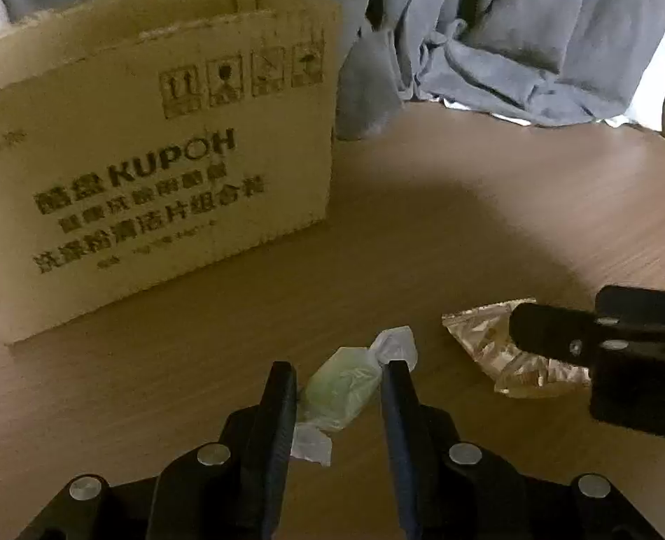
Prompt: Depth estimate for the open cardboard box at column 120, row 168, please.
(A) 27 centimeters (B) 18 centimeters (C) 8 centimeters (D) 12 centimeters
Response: (B)

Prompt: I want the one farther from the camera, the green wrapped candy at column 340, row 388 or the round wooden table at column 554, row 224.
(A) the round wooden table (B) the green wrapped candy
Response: (A)

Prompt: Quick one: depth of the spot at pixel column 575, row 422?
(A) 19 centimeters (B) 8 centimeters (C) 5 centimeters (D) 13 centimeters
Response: (A)

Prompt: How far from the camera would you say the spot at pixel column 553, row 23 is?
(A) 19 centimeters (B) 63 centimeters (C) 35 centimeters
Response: (C)

